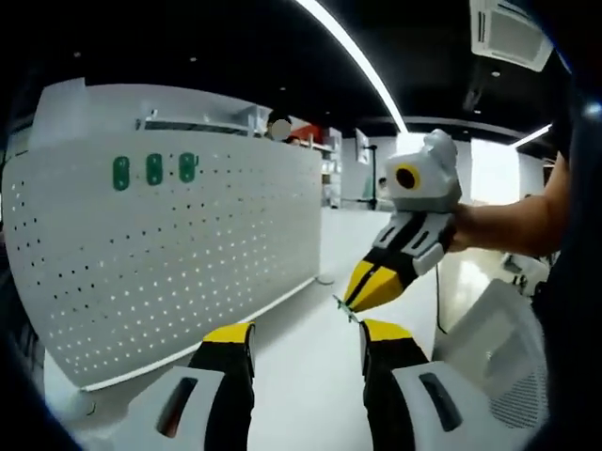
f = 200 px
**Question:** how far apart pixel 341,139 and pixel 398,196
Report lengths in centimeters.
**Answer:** roughly 566.5 centimeters

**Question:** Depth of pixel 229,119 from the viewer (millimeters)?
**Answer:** roughly 2730 millimeters

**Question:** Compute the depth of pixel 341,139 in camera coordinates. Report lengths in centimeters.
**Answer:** roughly 518.3 centimeters

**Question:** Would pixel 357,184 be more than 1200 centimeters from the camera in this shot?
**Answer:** no

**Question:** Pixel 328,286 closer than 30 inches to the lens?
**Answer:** yes

